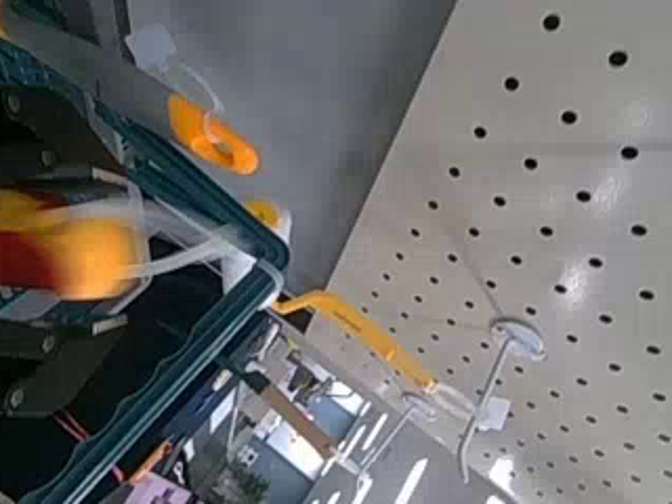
<question>What's farther from the viewpoint: the surface at <316, 175> or the surface at <433, 158>?</question>
<answer>It would be the surface at <316, 175>.</answer>
<question>Estimate how far from the lens the surface at <389, 57> is.</question>
<answer>I'd say 0.266 metres.</answer>
<question>Could you check which is nearer to the camera, the surface at <547, 274> or the surface at <532, 162>?</question>
<answer>The surface at <532, 162>, it seems.</answer>
<question>Let me know the depth of the surface at <505, 208>.</question>
<answer>Its depth is about 0.252 metres.</answer>
<question>So how far away from us is the surface at <374, 246> in this picture?</question>
<answer>The surface at <374, 246> sits about 0.336 metres away.</answer>
